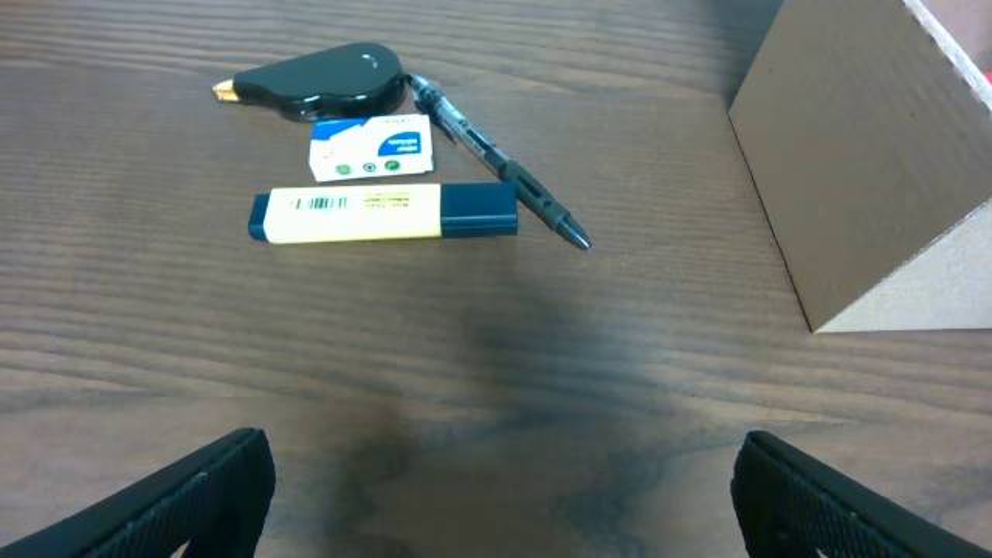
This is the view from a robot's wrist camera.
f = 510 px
how far left right up down to get on the yellow highlighter at (382, 216)
(in cm) No need to be exact.

Depth aside, aligning with the yellow highlighter at (382, 216) needs a move of 5 cm to the left and 0 cm up.

Out of the dark pen at (496, 160) and the black correction-tape holder at (330, 81), which is closer to the end effector?

Between the dark pen at (496, 160) and the black correction-tape holder at (330, 81), the end effector is closest to the dark pen.

What is the full left/right, up/down, forward/back move of the jaws toward the white eraser at (368, 151), in cm? No need to be exact.

The hand-frame displacement from the fingertips to the white eraser at (368, 151) is 6 cm to the left, 2 cm up and 16 cm forward.

What is the depth gap between the gripper fingertips and the yellow highlighter at (382, 216), along the approach direction only, in cm? No need to be exact.

The approach depth from the fingertips to the yellow highlighter at (382, 216) is about 13 cm.

